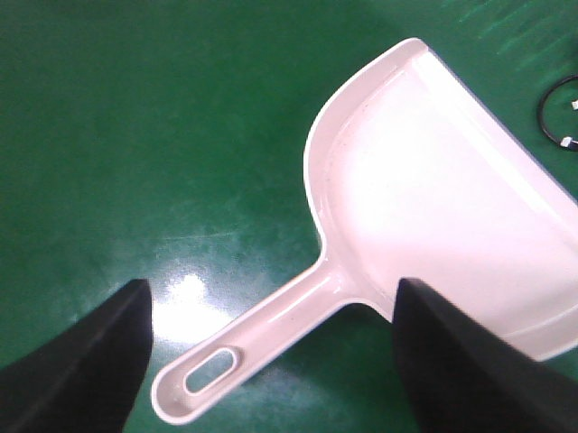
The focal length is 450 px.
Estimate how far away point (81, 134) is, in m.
0.395
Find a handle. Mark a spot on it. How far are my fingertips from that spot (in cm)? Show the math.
Where the fingertips would meet: at (278, 307), depth ≈ 12.0 cm
Handle: at (256, 337), depth ≈ 25.2 cm
Ahead = object depth - fingertip depth = 25.2 - 12.0 = 13.2 cm
Right of the fingertips ≈ -1.2 cm
Down from the fingertips ≈ 5.0 cm
Distance = √(ahead² + right² + down²) = √(13.2² + (-1.2)² + 5.0²) = 14.2 cm
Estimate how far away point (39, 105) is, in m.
0.409
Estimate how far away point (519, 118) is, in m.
0.345
